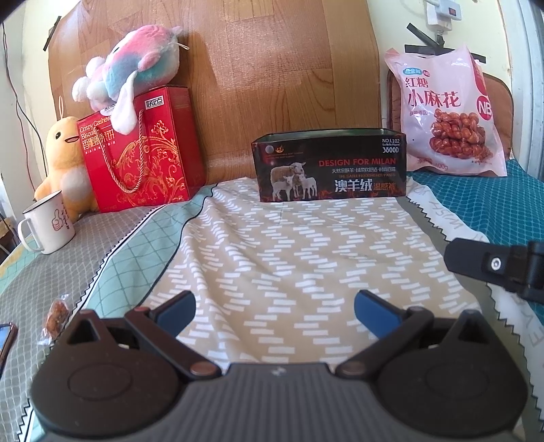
From where this photo was taken, how far away is pixel (80,100)? -> Approx. 303 mm
From where this photo was taken, how far away is pixel (223,432)? -> Approx. 38 mm
From where this photo was taken, how far away is pixel (84,198)? -> Approx. 392 mm
From where this photo was taken, how far away is pixel (159,322)? -> Approx. 92 mm
From where this photo was taken, how far away is pixel (430,155)? -> Approx. 353 mm
From where this photo was taken, how far away is pixel (99,107)? -> Approx. 335 mm
How much is the distance from pixel (223,432) to pixel (99,107)? -> Approx. 514 mm
Checking: how far is pixel (179,313) from my camera right now? -> Approx. 111 mm
